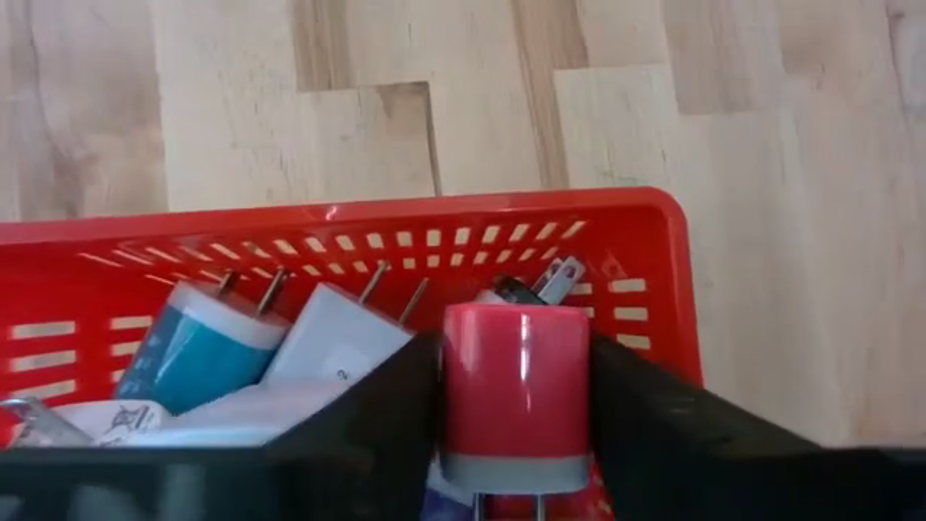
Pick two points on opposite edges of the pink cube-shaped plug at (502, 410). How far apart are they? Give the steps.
True span: about 2.7 cm
Edges: (445, 410), (588, 412)
Apparent span = sqrt((588 - 445)^2 + (412 - 410)^2) = 143 px
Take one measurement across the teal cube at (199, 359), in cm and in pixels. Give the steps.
True span: about 2.7 cm
Edges: (150, 332), (244, 385)
Apparent span = sqrt((244 - 150)^2 + (385 - 332)^2) = 108 px
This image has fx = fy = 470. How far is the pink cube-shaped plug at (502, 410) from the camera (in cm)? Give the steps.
Distance = focal length * true span / apparent span = 470 * 2.7 / 143 = 8.9 cm
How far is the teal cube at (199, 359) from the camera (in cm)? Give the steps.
Distance = focal length * true span / apparent span = 470 * 2.7 / 108 = 11.8 cm
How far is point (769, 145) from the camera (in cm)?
16.6
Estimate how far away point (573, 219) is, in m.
0.104
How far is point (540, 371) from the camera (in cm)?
8.6
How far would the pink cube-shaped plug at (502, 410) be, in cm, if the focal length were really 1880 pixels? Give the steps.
Distance = focal length * true span / apparent span = 1880 * 2.7 / 143 = 35.5 cm
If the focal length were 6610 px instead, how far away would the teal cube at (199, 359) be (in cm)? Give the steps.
Distance = focal length * true span / apparent span = 6610 * 2.7 / 108 = 165.2 cm
